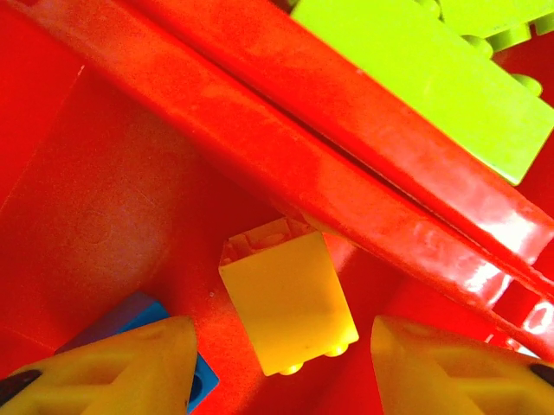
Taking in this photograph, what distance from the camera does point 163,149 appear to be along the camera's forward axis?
0.398 ft

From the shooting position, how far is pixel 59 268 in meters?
0.124

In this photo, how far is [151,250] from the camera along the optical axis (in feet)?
0.413

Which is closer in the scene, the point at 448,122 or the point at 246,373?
the point at 448,122

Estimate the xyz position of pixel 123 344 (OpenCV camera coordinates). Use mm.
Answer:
(-34, 30, 74)

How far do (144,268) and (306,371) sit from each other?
0.255ft

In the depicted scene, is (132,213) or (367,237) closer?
(367,237)

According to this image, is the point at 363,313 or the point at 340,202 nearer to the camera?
the point at 340,202

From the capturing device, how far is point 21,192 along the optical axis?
11.8 cm

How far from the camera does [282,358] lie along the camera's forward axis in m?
0.102

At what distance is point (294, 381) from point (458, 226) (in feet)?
0.343

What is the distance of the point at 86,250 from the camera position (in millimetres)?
124

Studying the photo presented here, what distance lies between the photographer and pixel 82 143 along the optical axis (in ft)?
0.387

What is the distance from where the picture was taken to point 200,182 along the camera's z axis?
12.3 cm

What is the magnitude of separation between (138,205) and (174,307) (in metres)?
0.041

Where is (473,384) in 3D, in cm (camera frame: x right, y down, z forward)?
(3.4, 3.1, 5.9)

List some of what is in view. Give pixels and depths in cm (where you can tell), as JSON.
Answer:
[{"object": "red tray", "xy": [286, 164], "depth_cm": 6.1}, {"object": "blue brick", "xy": [154, 313]}, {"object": "yellow brick", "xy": [286, 307], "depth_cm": 10.0}]

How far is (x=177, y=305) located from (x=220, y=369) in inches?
1.28
